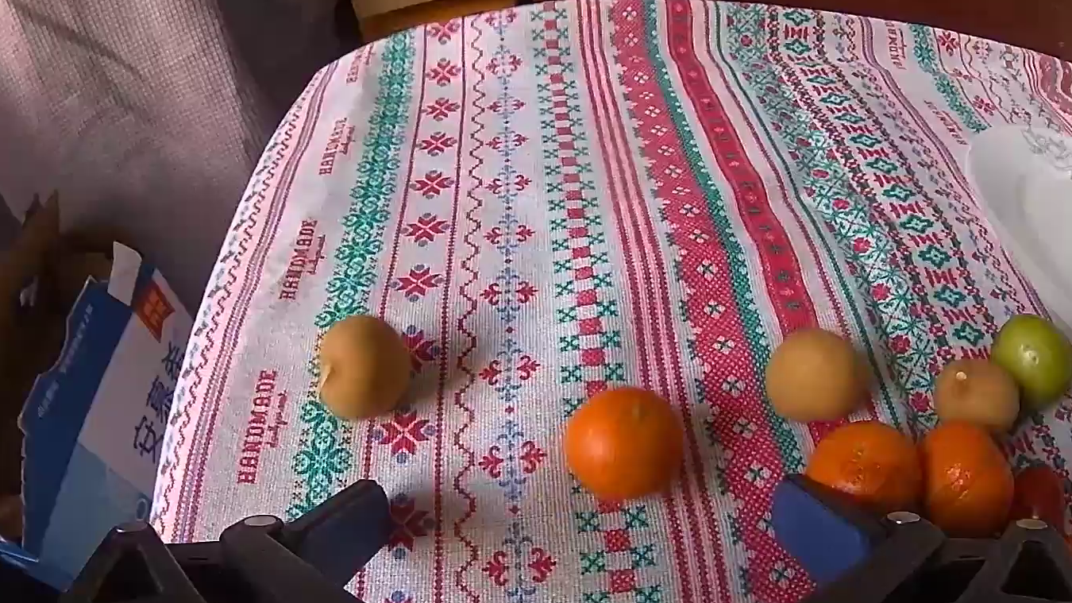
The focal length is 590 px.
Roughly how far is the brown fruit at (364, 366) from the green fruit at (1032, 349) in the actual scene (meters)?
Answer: approximately 0.207 meters
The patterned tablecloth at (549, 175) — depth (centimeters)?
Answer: approximately 23.7 centimeters
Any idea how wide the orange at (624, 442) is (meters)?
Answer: approximately 0.031 meters
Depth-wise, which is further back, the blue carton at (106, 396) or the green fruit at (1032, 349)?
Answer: the blue carton
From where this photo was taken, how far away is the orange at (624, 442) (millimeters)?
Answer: approximately 142 millimeters
